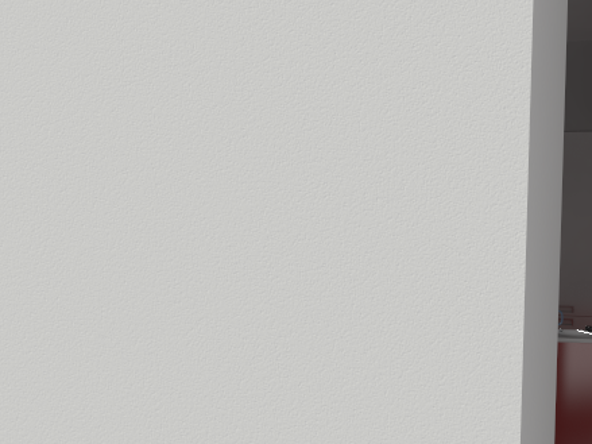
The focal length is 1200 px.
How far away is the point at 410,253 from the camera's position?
1.91 m

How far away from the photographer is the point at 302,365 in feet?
6.46

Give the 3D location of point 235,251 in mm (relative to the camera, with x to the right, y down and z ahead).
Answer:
(-102, 51, 2024)

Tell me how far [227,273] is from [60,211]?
1.14 ft

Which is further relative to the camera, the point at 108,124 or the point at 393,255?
the point at 108,124

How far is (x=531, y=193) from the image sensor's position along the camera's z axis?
1.87 m

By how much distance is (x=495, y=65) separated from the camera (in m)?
1.86

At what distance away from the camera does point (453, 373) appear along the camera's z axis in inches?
73.7

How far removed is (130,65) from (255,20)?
0.25 m

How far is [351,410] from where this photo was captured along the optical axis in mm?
1936

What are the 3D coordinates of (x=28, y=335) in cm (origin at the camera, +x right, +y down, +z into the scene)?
(-48, 21, 218)

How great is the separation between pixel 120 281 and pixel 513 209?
0.70 meters

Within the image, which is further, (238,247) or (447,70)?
(238,247)

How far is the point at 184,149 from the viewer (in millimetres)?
2068

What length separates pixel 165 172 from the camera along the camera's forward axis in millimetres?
2080

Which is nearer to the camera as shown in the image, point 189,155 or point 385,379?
point 385,379

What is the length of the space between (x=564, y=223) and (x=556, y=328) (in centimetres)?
560

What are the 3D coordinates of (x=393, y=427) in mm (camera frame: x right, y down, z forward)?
(156, 330, 1906)

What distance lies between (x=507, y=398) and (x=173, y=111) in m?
0.75

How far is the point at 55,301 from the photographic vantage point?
2.16 meters

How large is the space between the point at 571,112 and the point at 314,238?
5887mm
